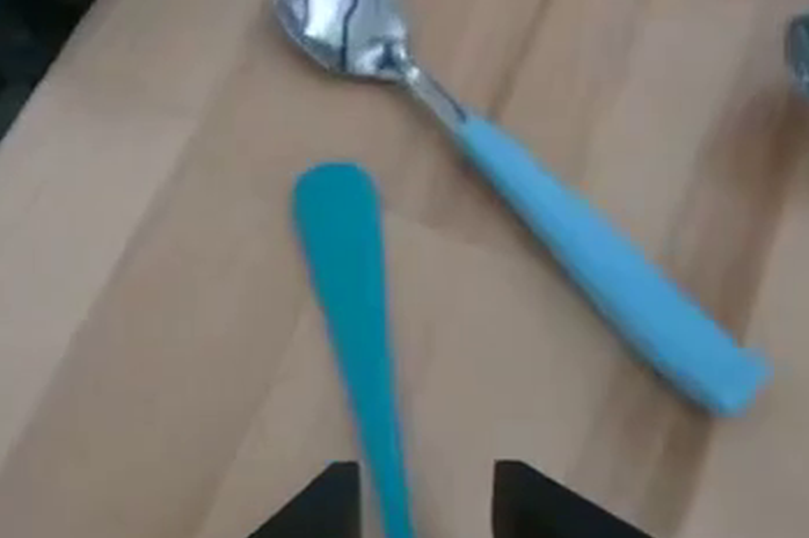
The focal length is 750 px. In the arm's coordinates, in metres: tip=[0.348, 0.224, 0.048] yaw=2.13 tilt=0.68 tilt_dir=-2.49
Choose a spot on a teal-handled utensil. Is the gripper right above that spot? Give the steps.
Teal-handled utensil: at (367, 393)
Spot straight below the gripper: (423, 525)
Error right in the image: about -0.012 m
Error up in the image: about 0.028 m
Image right, in the arm's axes = (cos(yaw), sin(yaw)) = (cos(2.13), sin(2.13)) = (-0.531, 0.848)
Image up, in the arm's axes = (-sin(yaw), cos(yaw)) = (-0.848, -0.531)
Move = error right * image right + error up * image up = -0.012 * (-0.531, 0.848) + 0.028 * (-0.848, -0.531) = (-0.017, -0.025) m
New position = tip + move = (0.348, 0.224) + (-0.017, -0.025) = (0.331, 0.199) m
Length of the move = sqrt((-0.017)^2 + (-0.025)^2) = 0.030 m
Lined up (within 0.02 m)? 0.030 >= 0.02, so no
